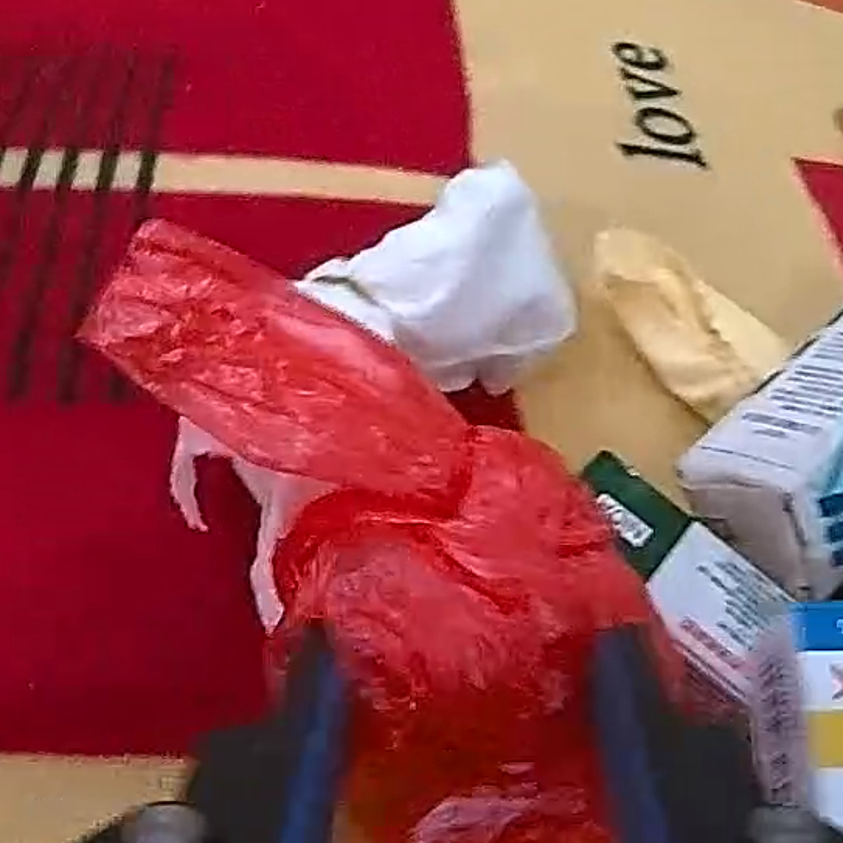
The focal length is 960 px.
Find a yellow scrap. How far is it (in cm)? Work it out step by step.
Position in the image: (680, 328)
Edge pixels: (635, 355), (707, 282)
Size in the image = √((707 − 635)² + (355 − 282)²) = 103 px
True size ≈ 2.2 cm
Distance from the camera = focal length × true size ÷ size in the image = 960 × 2.2 ÷ 103 = 20.5 cm
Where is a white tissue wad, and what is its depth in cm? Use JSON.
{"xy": [468, 281], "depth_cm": 16.0}
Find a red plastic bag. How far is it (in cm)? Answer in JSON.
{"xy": [486, 592], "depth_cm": 11.6}
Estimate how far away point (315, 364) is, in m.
0.134
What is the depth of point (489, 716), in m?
0.110
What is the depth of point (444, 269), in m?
0.158
